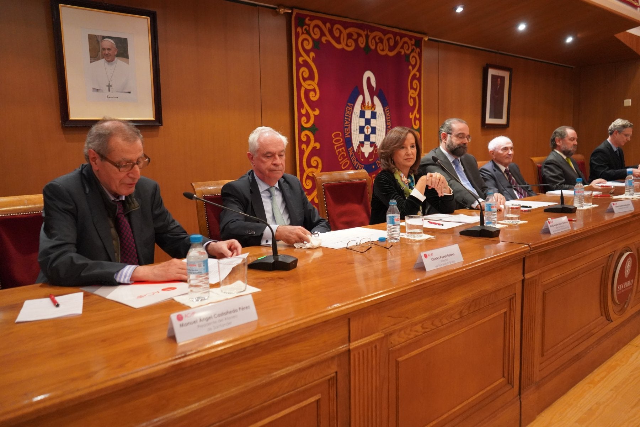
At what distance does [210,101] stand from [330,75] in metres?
1.21

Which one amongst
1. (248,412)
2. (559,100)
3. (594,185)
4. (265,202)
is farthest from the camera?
(559,100)

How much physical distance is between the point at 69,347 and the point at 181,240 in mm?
1046

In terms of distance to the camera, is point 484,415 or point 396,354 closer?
point 396,354

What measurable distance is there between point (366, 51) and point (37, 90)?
9.33 feet

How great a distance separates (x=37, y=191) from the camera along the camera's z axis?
9.68ft

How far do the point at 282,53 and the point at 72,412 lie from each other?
12.0 feet

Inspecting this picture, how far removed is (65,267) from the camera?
1391 millimetres

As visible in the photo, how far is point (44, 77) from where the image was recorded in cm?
291

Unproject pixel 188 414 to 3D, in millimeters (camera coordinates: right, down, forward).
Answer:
(-257, 391, 913)

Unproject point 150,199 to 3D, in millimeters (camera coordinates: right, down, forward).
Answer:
(-683, -57, 1892)

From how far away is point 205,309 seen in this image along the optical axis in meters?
0.99

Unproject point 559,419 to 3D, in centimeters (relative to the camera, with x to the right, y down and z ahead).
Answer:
(97, 83, 190)

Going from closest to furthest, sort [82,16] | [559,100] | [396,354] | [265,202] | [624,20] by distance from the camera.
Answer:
1. [396,354]
2. [265,202]
3. [82,16]
4. [624,20]
5. [559,100]

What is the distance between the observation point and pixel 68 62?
2939 millimetres

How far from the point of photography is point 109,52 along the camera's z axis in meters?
3.09

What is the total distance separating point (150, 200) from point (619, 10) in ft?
18.5

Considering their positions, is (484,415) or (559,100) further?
(559,100)

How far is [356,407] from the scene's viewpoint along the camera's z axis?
3.99 feet

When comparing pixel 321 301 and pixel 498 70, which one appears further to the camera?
pixel 498 70

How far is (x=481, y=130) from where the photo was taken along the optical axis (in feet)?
19.8

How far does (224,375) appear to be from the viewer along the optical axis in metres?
0.96

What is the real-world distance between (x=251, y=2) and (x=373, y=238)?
8.70ft
